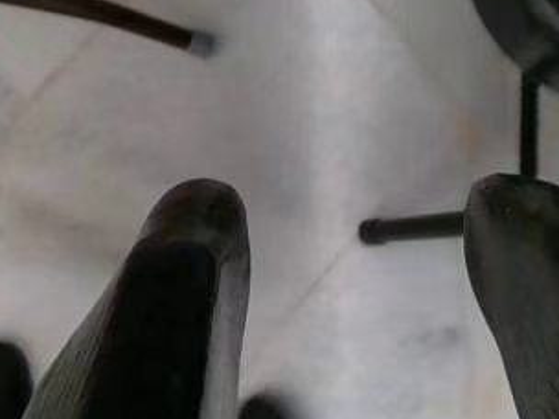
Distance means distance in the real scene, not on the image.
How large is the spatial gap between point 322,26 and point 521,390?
64.1cm

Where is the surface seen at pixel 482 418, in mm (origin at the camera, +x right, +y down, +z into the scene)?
(178, 182, 664)

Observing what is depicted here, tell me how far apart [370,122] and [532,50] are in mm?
401

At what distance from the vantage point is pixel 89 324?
7.2 centimetres

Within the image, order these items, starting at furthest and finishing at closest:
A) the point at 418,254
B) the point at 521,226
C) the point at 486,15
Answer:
the point at 418,254 → the point at 486,15 → the point at 521,226

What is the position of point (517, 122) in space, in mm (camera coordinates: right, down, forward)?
(222, -81, 685)

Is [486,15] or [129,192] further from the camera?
[129,192]

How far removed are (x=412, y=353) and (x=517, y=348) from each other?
59.9cm

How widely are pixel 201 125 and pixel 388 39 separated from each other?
0.644 ft

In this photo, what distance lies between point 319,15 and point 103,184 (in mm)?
259

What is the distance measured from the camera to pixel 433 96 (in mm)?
690

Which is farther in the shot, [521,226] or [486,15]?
[486,15]

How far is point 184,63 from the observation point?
27.60 inches

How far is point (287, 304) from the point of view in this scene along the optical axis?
675 mm

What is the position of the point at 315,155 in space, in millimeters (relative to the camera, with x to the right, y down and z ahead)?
(33, -50, 688)

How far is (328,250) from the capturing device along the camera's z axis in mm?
679

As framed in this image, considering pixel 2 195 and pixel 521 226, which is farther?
pixel 2 195

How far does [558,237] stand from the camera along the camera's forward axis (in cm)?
7.7

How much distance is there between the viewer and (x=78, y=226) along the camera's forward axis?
2.254ft

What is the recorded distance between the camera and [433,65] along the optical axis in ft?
2.273

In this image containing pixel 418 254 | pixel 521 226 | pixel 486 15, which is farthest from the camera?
pixel 418 254

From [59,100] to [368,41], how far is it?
30.0cm

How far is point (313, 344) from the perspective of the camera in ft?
2.205
